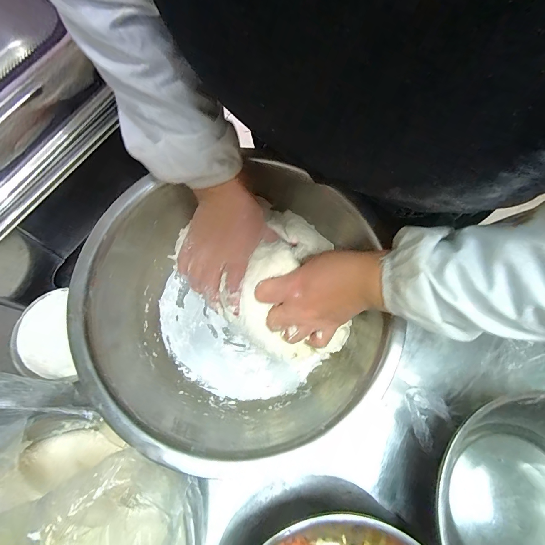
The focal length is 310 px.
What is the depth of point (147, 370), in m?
0.327
